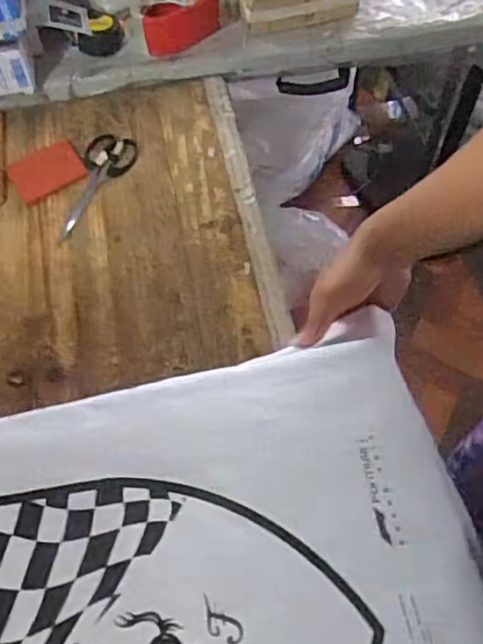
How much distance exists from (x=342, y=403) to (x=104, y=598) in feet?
0.75

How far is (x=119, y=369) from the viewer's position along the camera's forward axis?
2.354ft

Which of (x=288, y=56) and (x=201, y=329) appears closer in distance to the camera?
(x=201, y=329)

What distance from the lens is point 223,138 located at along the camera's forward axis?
87.2 centimetres

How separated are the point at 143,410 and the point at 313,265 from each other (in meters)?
0.91

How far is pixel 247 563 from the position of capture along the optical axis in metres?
0.49

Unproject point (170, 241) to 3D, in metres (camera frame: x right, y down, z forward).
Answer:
(-0.089, -0.103, 0.791)

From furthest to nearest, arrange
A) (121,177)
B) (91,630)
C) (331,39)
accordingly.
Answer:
(331,39)
(121,177)
(91,630)

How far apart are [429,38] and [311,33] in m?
0.19

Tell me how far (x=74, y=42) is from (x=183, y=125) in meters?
0.23

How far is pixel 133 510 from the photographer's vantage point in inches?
20.08

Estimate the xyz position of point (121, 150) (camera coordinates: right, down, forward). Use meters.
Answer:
(-0.169, -0.241, 0.860)

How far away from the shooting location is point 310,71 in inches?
39.53

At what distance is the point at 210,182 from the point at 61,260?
22.1 centimetres

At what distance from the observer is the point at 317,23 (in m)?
0.94

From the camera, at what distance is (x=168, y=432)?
1.745ft

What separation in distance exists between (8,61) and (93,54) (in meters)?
0.15

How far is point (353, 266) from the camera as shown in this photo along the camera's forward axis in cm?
58.7

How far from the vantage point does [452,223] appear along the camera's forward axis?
0.55m

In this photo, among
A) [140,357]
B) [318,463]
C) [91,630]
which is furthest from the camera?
[140,357]

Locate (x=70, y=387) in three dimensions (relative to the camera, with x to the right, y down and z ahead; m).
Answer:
(-0.186, 0.068, 0.704)

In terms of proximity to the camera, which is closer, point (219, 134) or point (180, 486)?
point (180, 486)

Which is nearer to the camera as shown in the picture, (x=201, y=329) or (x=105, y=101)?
(x=201, y=329)
